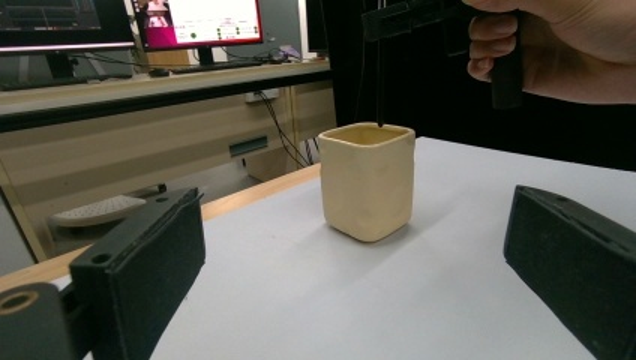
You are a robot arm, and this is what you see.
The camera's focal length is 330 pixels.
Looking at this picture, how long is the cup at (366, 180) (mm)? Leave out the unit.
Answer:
136
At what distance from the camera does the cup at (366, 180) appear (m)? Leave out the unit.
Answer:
0.307
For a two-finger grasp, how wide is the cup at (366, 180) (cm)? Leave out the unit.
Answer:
9.6
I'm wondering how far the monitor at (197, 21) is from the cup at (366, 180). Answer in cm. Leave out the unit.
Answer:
161.7
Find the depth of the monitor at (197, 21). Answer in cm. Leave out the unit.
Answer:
157.8
